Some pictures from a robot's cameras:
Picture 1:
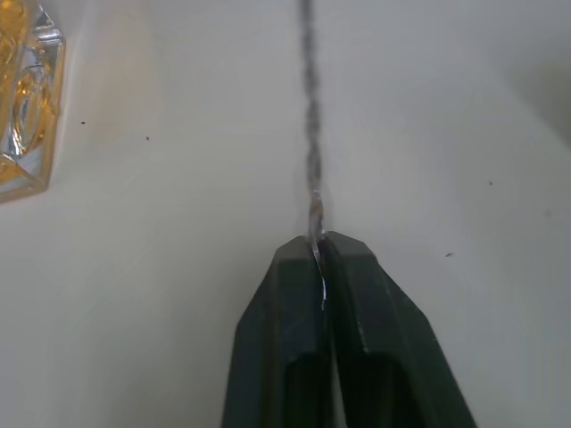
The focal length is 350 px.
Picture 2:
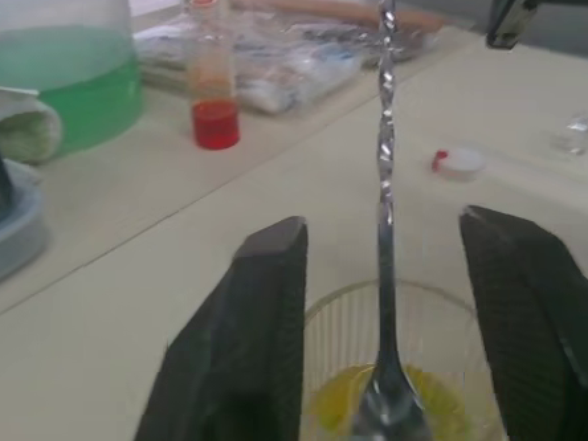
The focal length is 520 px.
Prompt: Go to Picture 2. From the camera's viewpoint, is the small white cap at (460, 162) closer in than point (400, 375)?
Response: no

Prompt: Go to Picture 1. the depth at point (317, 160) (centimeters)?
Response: 11 centimetres

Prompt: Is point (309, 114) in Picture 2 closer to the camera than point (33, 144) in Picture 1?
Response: no

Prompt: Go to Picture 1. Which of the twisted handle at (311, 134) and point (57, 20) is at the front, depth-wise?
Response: the twisted handle at (311, 134)

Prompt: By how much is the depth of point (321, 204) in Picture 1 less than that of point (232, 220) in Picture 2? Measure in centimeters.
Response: 25 centimetres

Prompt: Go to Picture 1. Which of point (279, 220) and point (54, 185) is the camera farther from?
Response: point (54, 185)

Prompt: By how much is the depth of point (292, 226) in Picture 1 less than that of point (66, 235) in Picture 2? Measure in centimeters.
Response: 24 centimetres

